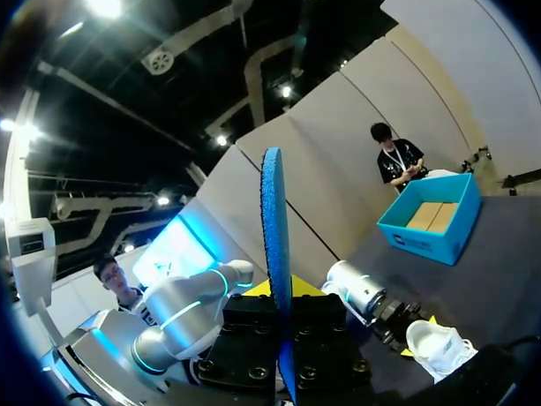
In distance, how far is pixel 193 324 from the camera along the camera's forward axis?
304 mm

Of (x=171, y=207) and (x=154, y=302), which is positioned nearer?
(x=154, y=302)

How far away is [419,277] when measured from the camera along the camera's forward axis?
17.00 inches

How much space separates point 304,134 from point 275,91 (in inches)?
168.91

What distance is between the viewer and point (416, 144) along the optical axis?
154.4cm

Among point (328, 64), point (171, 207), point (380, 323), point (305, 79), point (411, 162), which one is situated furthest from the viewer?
point (171, 207)

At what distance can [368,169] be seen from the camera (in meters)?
1.79

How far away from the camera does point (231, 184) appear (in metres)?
1.80

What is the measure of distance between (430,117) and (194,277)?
2.45 m

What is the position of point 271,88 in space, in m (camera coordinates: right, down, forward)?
(-0.040, -3.547, 5.001)

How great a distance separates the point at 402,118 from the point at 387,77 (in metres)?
0.51

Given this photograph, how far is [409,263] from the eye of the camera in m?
0.52

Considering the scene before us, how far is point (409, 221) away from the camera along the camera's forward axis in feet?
2.30

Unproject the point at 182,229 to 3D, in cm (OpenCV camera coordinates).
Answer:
(-95.6, 27.2, 183.6)

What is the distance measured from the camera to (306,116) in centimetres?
184.4

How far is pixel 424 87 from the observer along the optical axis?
121.7 cm

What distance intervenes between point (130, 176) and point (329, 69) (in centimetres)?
641.8

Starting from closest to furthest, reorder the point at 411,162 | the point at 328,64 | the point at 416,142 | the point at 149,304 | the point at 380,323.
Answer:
the point at 149,304
the point at 380,323
the point at 411,162
the point at 416,142
the point at 328,64

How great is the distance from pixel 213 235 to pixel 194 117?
3751 millimetres

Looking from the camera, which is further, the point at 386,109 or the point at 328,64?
the point at 328,64

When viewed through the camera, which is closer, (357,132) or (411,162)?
(411,162)

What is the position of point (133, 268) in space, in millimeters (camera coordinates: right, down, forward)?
(-1709, 781, 1730)

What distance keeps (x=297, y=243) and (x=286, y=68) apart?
515.4 cm
